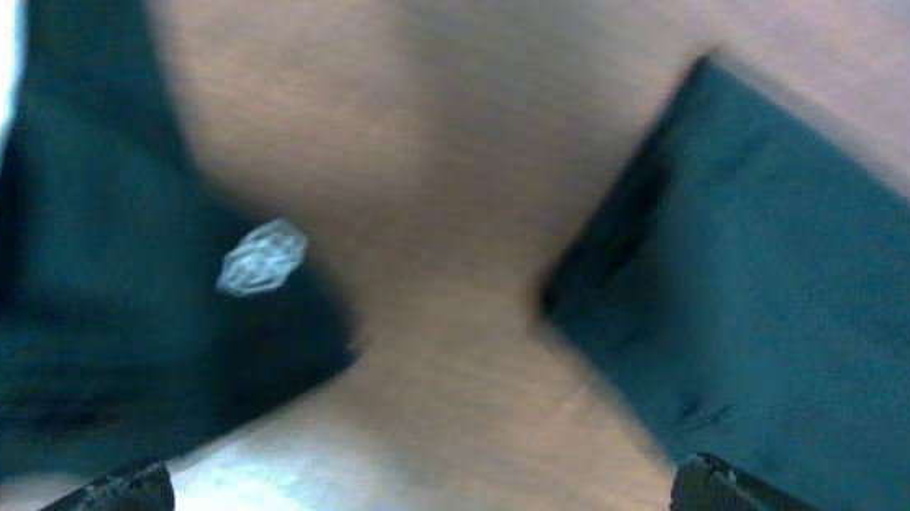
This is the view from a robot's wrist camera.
Operator: I'm about to grab the small white logo at (266, 256). How wide is it? [cm]
Robot: Around 1.7 centimeters.
Operator: Which has the lower depth value, the small white logo at (266, 256) or the black garment at (746, 285)?
Robot: The small white logo.
